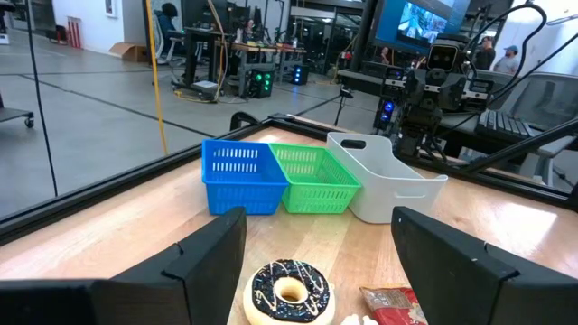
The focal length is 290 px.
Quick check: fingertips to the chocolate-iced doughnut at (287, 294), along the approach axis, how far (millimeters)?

110 mm more.

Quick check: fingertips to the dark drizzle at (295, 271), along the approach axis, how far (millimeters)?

134 mm more.

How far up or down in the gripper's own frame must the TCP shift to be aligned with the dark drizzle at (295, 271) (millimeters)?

You'd move 137 mm down.

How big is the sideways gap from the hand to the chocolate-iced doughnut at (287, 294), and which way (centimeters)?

Maybe 1.4 cm to the left.

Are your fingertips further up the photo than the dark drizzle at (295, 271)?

Yes.

